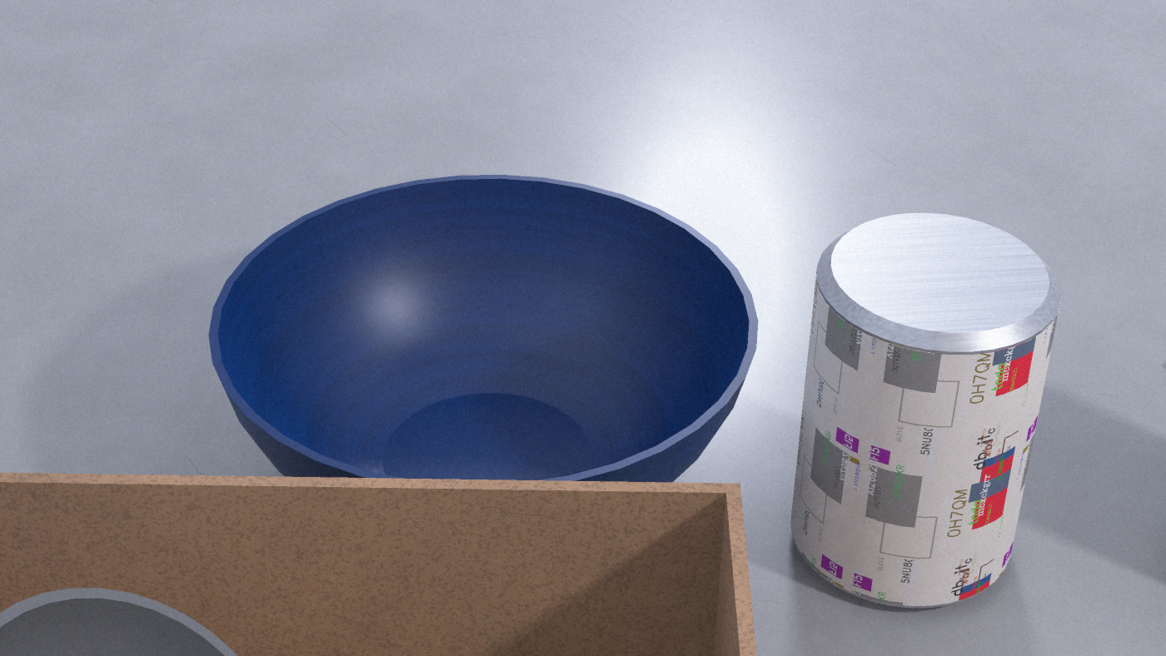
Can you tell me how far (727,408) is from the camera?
0.60m

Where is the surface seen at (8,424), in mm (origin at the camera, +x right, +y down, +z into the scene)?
(-208, 35, 681)

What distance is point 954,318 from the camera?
55.2cm

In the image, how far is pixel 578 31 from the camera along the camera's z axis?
0.95m

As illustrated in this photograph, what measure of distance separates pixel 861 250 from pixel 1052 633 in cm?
13.9

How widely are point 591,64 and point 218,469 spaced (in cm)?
33.8

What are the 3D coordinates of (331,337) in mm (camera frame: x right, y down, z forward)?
(-91, 3, 683)

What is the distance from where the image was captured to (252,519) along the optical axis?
547 mm

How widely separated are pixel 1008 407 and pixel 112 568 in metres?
0.27

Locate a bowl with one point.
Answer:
(485, 335)

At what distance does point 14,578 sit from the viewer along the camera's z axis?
561 millimetres

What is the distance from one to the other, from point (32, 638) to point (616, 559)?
6.81 inches

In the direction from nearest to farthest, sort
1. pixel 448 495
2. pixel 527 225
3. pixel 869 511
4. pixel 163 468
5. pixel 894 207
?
pixel 448 495 < pixel 869 511 < pixel 163 468 < pixel 527 225 < pixel 894 207

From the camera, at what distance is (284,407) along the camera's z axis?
0.65 m

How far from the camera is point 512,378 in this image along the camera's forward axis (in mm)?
698

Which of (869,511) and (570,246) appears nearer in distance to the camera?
(869,511)

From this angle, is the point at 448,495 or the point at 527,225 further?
the point at 527,225

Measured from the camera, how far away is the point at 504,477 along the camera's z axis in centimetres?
65.4
